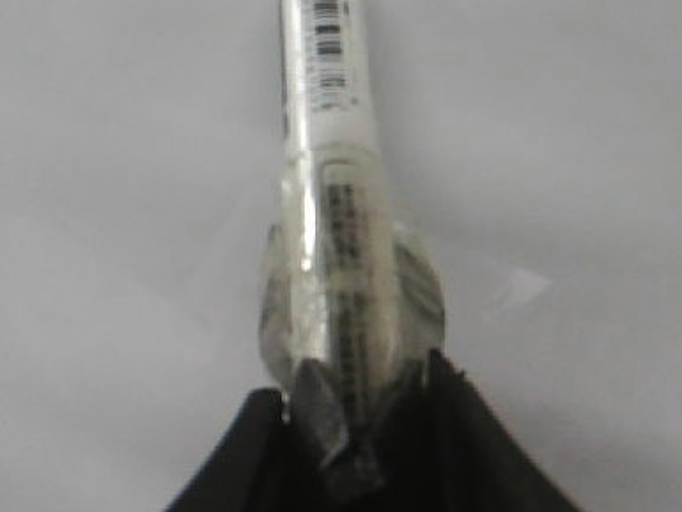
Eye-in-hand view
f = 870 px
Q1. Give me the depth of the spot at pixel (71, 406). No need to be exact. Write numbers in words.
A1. three hundred four millimetres

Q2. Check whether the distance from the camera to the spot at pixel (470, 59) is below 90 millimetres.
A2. no

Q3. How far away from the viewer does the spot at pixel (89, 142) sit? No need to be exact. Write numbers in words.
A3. two hundred thirty millimetres

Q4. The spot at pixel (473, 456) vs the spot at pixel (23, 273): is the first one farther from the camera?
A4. no

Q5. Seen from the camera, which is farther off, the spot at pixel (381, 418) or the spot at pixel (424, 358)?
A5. the spot at pixel (424, 358)

